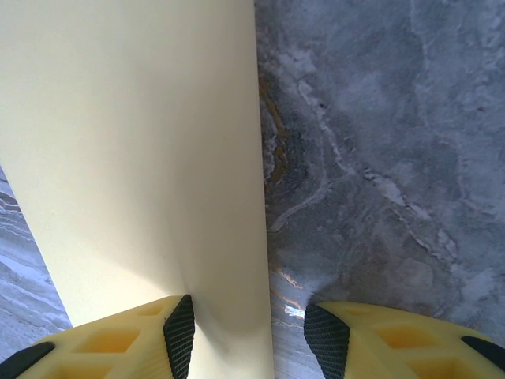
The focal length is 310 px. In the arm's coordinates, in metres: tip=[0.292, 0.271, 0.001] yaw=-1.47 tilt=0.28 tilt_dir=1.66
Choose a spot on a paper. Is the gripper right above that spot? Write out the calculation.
Paper: pixel (134, 158)
Spot straight below the gripper: (257, 306)
Error right in the image ≈ -0.032 m
Error up in the image ≈ 0.045 m
Image right, in the arm's axes = (cos(yaw), sin(yaw)) = (cos(-1.47), sin(-1.47)) = (0.101, -0.995)
Image up, in the arm's axes = (-sin(yaw), cos(yaw)) = (0.995, 0.101)
Move = error right × image right + error up × image up = -0.032 × (0.101, -0.995) + 0.045 × (0.995, 0.101) = (0.042, 0.036) m
New position = tip + move = (0.292, 0.271) + (0.042, 0.036) = (0.334, 0.307) m
Length of the move = √(0.042² + 0.036²) = 0.055 m
Lined up (within 0.02 m)? 0.055 ≥ 0.02, so no
